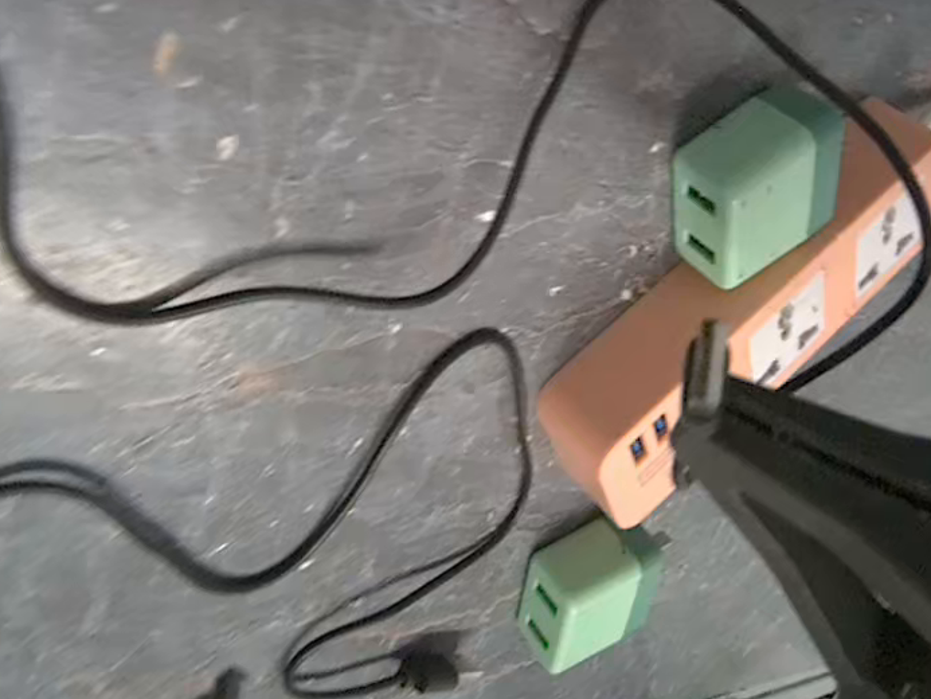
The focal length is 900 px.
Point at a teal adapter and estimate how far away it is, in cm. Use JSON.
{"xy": [754, 176], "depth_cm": 24.8}
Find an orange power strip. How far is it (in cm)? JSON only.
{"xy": [602, 405], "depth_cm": 26.6}
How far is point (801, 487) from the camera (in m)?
0.161
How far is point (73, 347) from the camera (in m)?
0.171
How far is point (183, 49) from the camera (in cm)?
15.6
